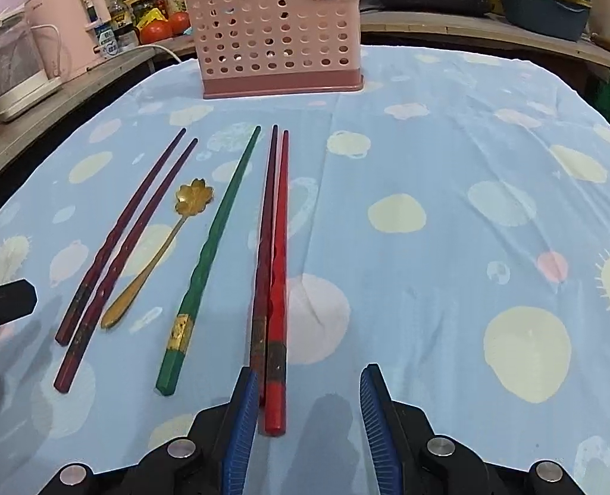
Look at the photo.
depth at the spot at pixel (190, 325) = 166 millimeters.
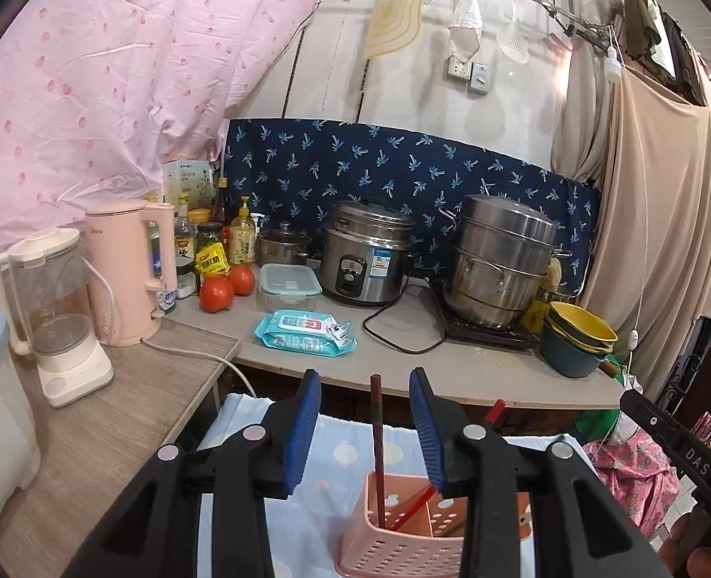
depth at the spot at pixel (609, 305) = 866 millimeters.
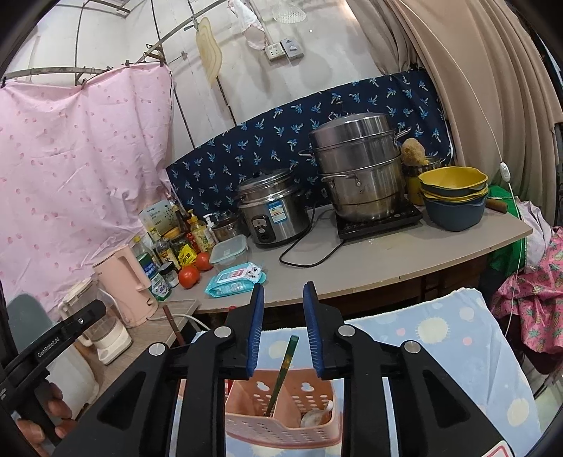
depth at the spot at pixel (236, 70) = 890 millimeters.
